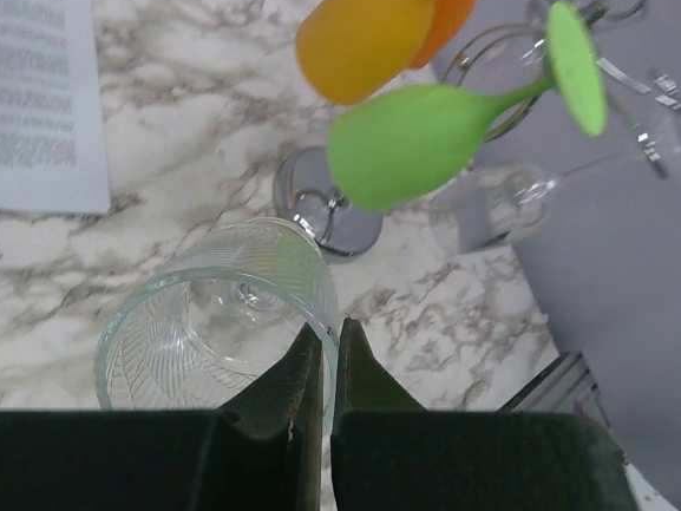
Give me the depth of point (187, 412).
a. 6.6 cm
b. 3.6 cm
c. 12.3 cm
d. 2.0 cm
b.

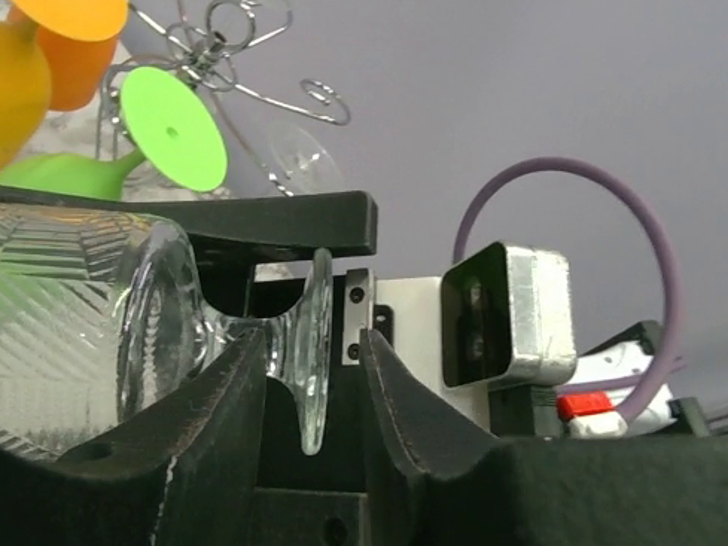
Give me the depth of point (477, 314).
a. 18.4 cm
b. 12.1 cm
a.

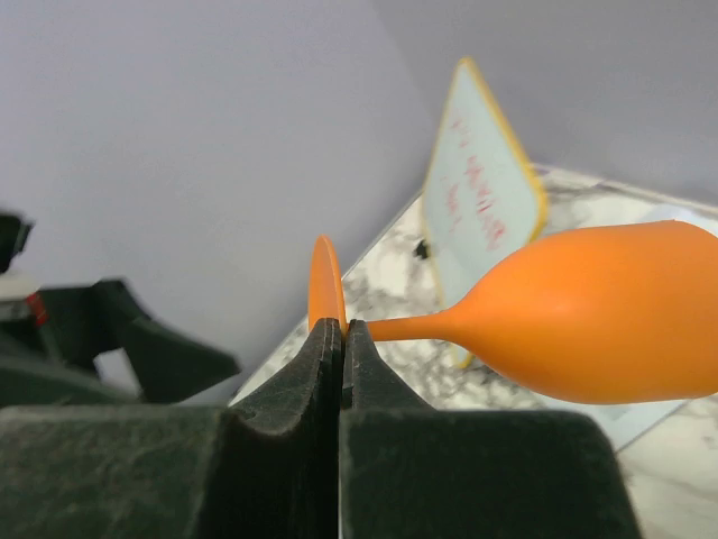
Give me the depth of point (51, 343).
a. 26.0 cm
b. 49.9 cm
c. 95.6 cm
a.

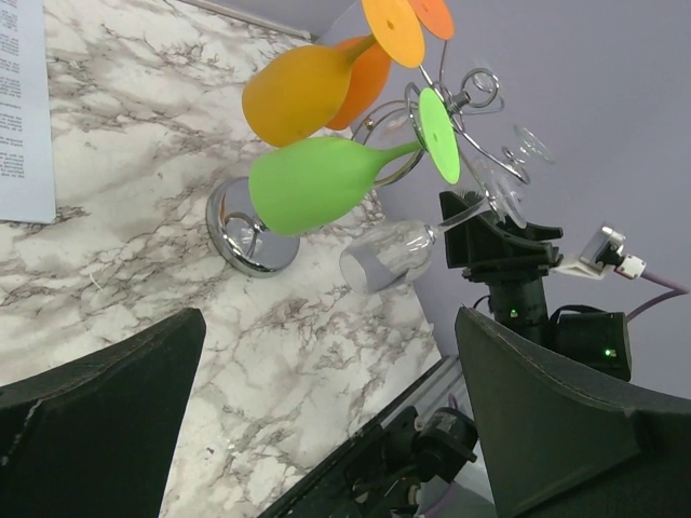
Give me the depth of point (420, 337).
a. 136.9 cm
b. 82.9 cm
b.

